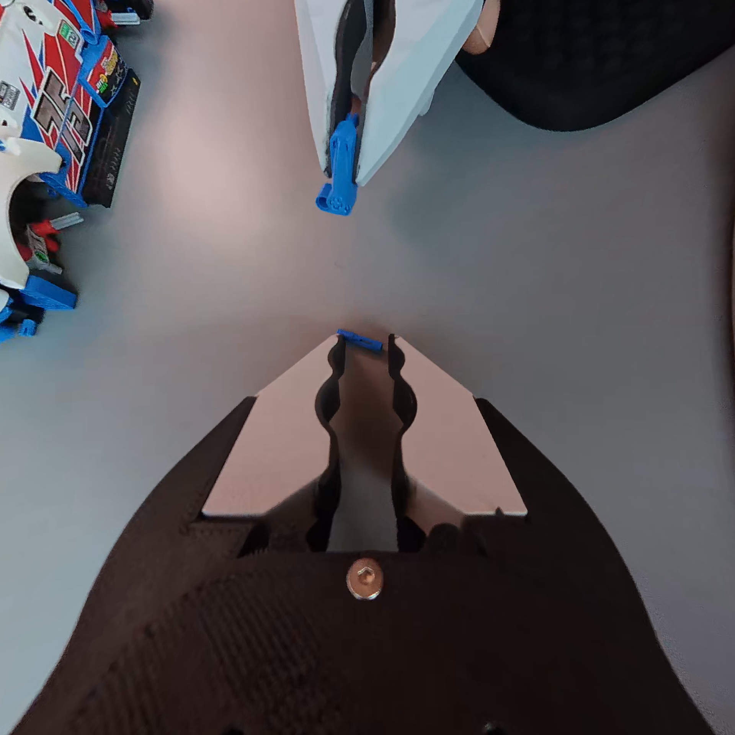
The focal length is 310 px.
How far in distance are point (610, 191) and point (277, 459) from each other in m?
0.222

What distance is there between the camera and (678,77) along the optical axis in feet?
0.598

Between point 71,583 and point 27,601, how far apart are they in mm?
19

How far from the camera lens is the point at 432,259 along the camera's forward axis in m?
0.167

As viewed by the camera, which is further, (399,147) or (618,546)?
(399,147)

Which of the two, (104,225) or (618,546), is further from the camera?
(104,225)

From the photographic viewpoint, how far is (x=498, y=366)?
0.152 meters

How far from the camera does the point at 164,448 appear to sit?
14.8 cm

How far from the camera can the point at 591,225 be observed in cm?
16.8

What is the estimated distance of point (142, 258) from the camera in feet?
0.565

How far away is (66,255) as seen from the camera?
17.4 centimetres

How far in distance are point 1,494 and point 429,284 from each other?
23.1 centimetres

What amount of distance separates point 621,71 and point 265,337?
24.1cm

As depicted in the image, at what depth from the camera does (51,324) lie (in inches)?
6.48

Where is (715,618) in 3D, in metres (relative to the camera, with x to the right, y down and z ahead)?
(0.141, 0.101, 0.125)

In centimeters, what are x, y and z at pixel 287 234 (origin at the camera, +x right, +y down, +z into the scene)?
(-4.5, -7.5, 17.3)

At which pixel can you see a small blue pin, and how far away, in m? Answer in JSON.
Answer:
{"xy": [360, 339], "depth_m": 0.153}

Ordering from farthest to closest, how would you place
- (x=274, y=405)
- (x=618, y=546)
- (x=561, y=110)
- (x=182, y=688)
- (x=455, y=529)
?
(x=561, y=110), (x=618, y=546), (x=274, y=405), (x=455, y=529), (x=182, y=688)
